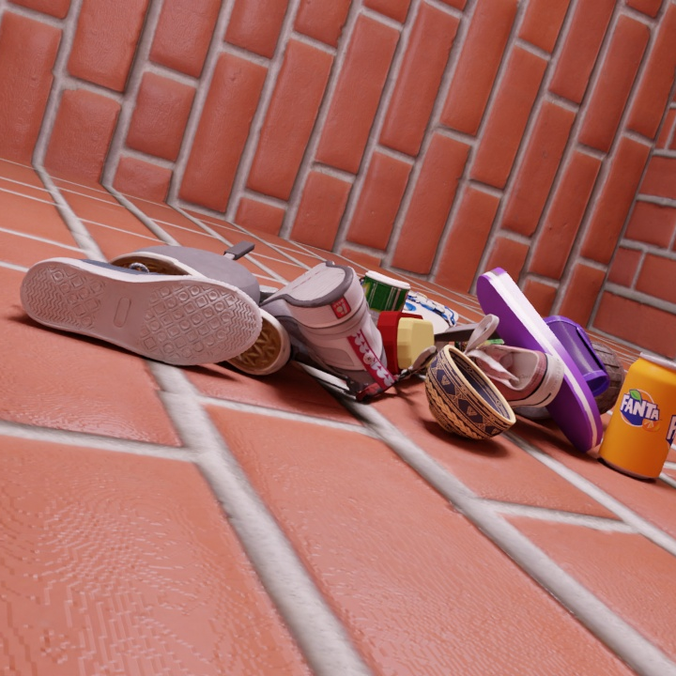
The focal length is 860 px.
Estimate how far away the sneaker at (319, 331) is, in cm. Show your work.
Opposite edges: (299, 276), (378, 394)
Actual size parallel to the image plane ~ 15.9 cm
Size in the image = sqrt((378 - 299)**2 + (394 - 276)**2) = 142 px
Depth = focal length * actual size / size in the image = 860 * 15.9 / 142 = 96.3 cm
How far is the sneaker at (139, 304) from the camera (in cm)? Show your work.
Opposite edges: (19, 295), (261, 328)
Actual size parallel to the image plane ~ 24.5 cm
Size in the image = sqrt((261 - 19)**2 + (328 - 295)**2) = 244 px
Depth = focal length * actual size / size in the image = 860 * 24.5 / 244 = 86.4 cm
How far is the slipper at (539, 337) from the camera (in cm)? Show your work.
Opposite edges: (487, 272), (598, 444)
Actual size parallel to the image plane ~ 26.3 cm
Size in the image = sqrt((598 - 487)**2 + (444 - 272)**2) = 205 px
Depth = focal length * actual size / size in the image = 860 * 26.3 / 205 = 110.3 cm
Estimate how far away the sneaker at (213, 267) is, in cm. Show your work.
Opposite edges: (141, 249), (282, 368)
Actual size parallel to the image plane ~ 20.2 cm
Size in the image = sqrt((282 - 141)**2 + (368 - 249)**2) = 185 px
Depth = focal length * actual size / size in the image = 860 * 20.2 / 185 = 93.9 cm
